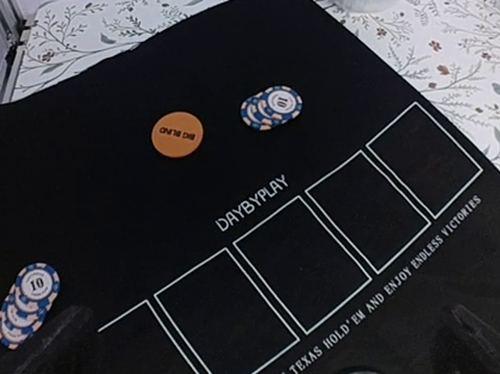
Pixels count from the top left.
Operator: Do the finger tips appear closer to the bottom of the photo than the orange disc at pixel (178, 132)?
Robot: Yes.
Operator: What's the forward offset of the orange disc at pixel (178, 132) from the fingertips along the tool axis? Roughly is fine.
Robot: Approximately 274 mm.
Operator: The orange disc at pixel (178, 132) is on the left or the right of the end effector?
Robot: Left.
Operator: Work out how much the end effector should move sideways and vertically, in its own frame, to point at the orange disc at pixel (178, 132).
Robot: Left: 81 mm, then down: 79 mm.
